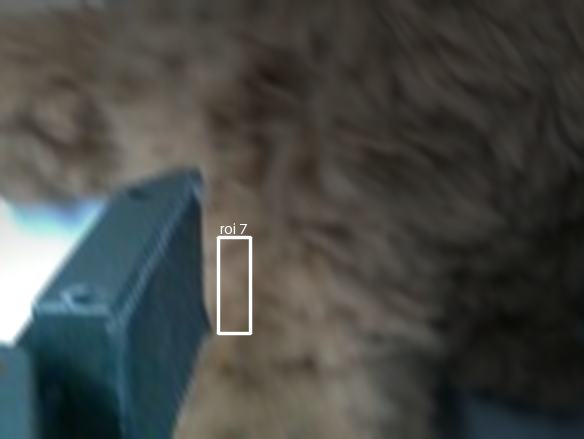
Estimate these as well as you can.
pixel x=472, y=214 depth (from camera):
12.3 cm
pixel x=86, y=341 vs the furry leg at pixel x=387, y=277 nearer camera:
Pixel x=86, y=341
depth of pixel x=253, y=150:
13.4 cm
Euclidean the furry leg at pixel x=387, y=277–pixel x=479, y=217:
1.9 cm
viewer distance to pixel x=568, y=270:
12.9 cm
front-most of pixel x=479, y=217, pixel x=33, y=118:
Pixel x=479, y=217
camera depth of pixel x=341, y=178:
12.7 cm
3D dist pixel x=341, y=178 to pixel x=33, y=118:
8.7 cm
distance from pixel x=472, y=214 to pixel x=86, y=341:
7.1 cm
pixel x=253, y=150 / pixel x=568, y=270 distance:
5.7 cm
